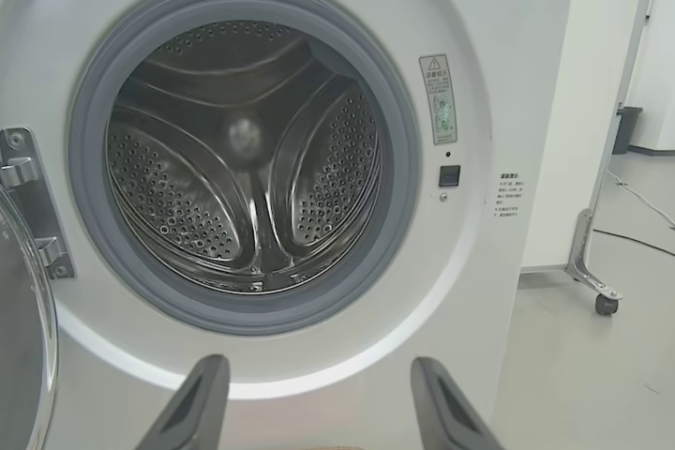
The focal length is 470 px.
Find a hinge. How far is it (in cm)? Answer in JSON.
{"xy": [22, 174], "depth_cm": 35.8}
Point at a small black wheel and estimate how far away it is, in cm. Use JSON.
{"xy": [605, 304], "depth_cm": 108.6}
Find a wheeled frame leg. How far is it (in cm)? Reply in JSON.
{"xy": [576, 268], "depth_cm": 118.1}
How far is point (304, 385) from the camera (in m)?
0.521
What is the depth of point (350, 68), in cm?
38.7
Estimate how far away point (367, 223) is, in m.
0.472
